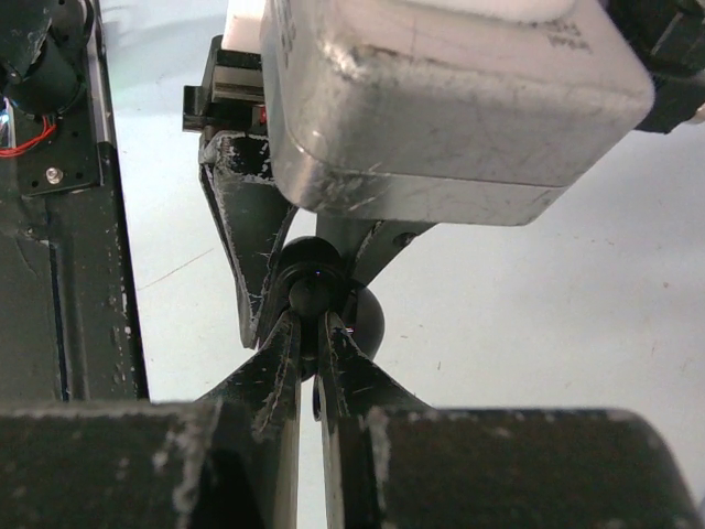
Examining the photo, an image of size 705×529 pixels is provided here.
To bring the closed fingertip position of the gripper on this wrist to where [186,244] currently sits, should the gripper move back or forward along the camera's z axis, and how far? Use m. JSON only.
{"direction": "forward", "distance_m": 0.257}

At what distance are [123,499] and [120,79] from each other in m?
0.489

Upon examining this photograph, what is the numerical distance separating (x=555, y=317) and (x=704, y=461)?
0.161 m

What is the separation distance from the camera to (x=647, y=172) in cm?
45.4

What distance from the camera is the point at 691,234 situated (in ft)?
1.463

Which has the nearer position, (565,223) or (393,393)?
(393,393)

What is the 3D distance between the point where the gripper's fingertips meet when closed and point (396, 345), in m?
0.265

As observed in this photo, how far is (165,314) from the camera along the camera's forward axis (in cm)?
39.3

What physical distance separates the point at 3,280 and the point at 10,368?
0.250ft

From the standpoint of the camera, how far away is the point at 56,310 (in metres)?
0.382

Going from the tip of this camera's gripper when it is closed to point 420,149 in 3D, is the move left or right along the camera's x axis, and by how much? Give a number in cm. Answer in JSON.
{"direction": "right", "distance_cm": 2.1}

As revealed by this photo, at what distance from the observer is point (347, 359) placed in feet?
0.333

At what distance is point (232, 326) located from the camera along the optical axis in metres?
0.396

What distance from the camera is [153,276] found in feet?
1.307

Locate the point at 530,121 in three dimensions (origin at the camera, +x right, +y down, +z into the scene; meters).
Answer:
(0.020, -0.016, 0.054)

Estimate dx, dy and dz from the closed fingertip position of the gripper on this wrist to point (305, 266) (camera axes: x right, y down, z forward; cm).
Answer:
(-0.2, -1.7, 0.4)

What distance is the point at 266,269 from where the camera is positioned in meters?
0.161

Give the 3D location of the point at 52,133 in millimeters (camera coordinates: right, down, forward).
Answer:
(-272, -118, 405)

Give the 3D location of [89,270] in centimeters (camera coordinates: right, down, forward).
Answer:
(-22.8, 0.5, 39.2)

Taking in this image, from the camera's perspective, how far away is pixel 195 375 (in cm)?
38.6

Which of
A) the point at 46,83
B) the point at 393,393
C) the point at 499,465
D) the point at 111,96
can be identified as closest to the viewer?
the point at 499,465

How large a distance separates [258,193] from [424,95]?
109 mm

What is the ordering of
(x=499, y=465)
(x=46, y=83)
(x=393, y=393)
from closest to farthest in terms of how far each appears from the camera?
(x=499, y=465), (x=393, y=393), (x=46, y=83)

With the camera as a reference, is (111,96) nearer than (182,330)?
No

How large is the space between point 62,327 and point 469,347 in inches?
13.63

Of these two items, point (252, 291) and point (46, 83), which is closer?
point (252, 291)

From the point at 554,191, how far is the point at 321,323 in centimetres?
7.7
